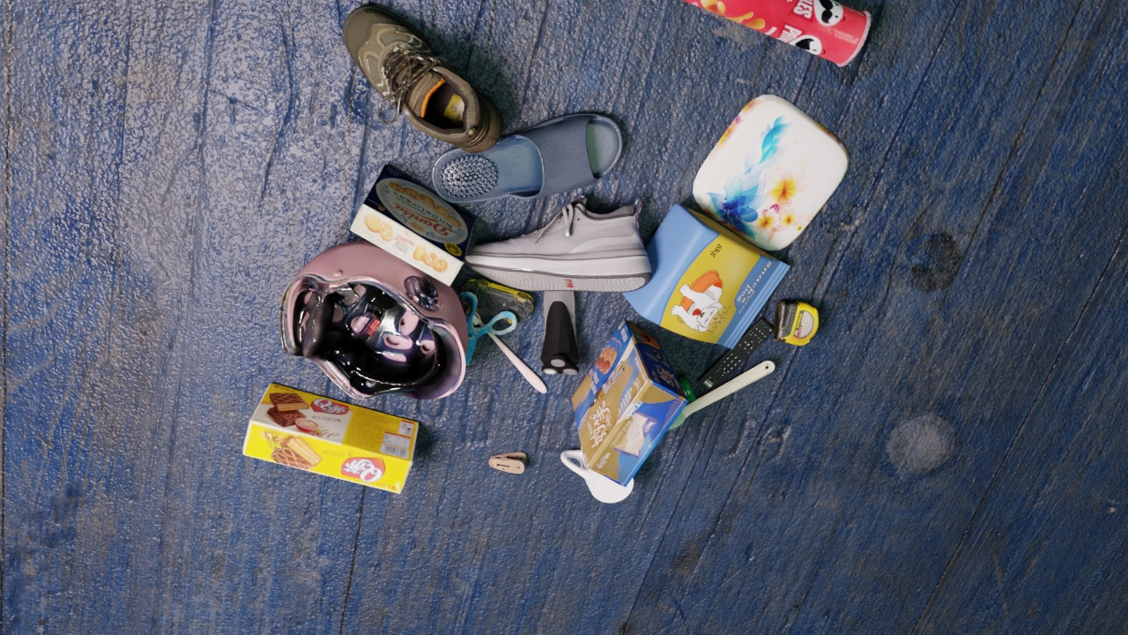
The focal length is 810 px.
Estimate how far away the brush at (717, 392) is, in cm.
126.2
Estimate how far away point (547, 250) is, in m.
1.068
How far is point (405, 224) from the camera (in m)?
1.033
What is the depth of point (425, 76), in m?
0.928
